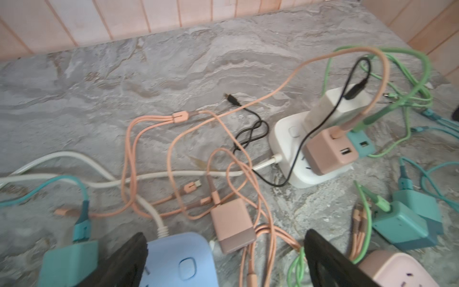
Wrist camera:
Prompt: Which way does the pale blue plastic power strip at (173, 258) slide in the picture if it's pulled away from the white plastic power strip at (285, 142), right or left?
(a) right
(b) left
Response: b

Prompt: If a reach ended at the pale blue plastic power strip at (173, 258) instead of the white plastic power strip at (285, 142), which way must the arm go to fix it, left or right?
(a) right
(b) left
Response: a

